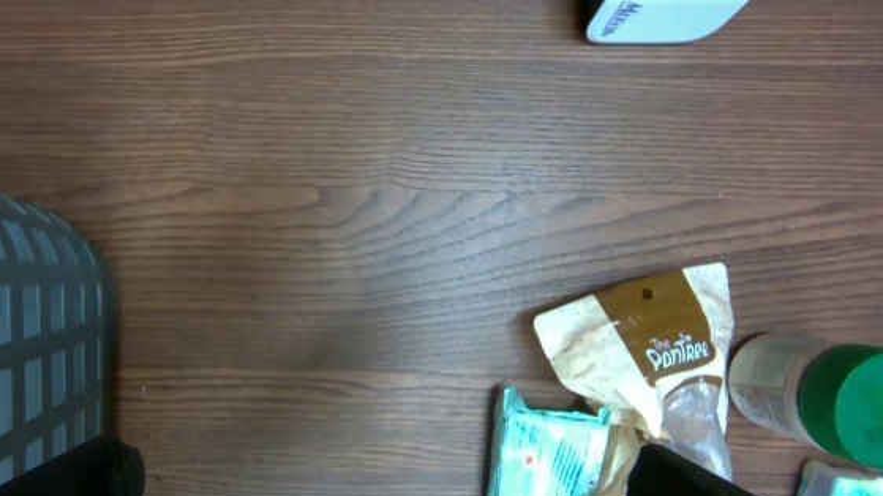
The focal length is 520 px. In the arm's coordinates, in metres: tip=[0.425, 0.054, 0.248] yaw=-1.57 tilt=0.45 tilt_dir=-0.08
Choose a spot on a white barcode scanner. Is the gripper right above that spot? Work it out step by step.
White barcode scanner: at (678, 24)
Spot straight below the gripper: (363, 333)
Offset right in the picture ≈ 0.196 m
Offset up in the picture ≈ 0.199 m
Picture right, in the arm's axes = (cos(yaw), sin(yaw)) = (cos(-1.57), sin(-1.57)) = (0.001, -1.000)
Picture up, in the arm's axes = (-sin(yaw), cos(yaw)) = (1.000, 0.001)
Move = offset right × picture right + offset up × picture up = 0.196 × (0.001, -1.000) + 0.199 × (1.000, 0.001) = (0.199, -0.196) m
Goal = tip + move = (0.425, 0.054) + (0.199, -0.196) = (0.624, -0.142) m
Distance to move = √(0.199² + (-0.196)²) = 0.279 m
Lined up (within 0.02 m)? 0.279 ≥ 0.02, so no
